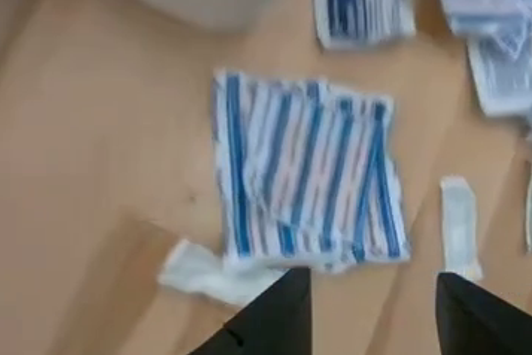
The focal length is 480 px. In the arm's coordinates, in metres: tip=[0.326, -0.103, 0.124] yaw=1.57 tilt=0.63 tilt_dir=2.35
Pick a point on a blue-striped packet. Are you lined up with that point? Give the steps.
Blue-striped packet: pixel (307, 170)
Where the gripper would land if lowered vertically: (240, 270)
Offset right in the image ≈ 0.030 m
Offset up in the image ≈ 0.045 m
Image right, in the arm's axes = (cos(yaw), sin(yaw)) = (cos(1.57), sin(1.57)) = (0.001, 1.000)
Image up, in the arm's axes = (-sin(yaw), cos(yaw)) = (-1.000, 0.001)
Move = offset right * image right + offset up * image up = 0.030 * (0.001, 1.000) + 0.045 * (-1.000, 0.001) = (-0.045, 0.030) m
Target = tip + move = (0.326, -0.103) + (-0.045, 0.030) = (0.281, -0.073) m
Distance to move = sqrt((-0.045)^2 + 0.030^2) = 0.054 m
Lined up (within 0.02 m)? 0.054 >= 0.02, so no
